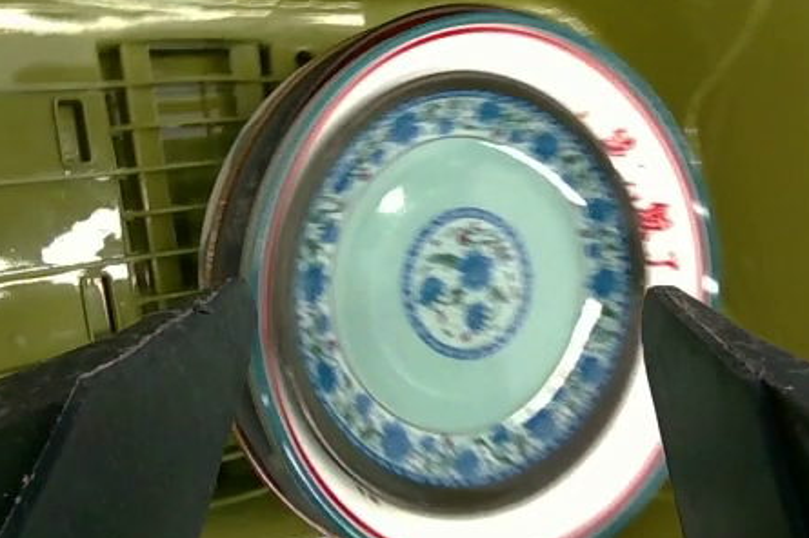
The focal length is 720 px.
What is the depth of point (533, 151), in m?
0.27
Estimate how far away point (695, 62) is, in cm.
34.7
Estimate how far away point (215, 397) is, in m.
0.13
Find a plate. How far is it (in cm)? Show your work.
Pixel: (460, 277)
Endpoints: (438, 507), (476, 76)
Span in the image = √((476 − 438)² + (507 − 76)²) = 433 px
True span ≈ 14.8 cm
Distance = focal length × true span ÷ span in the image = 720 × 14.8 ÷ 433 = 24.6 cm
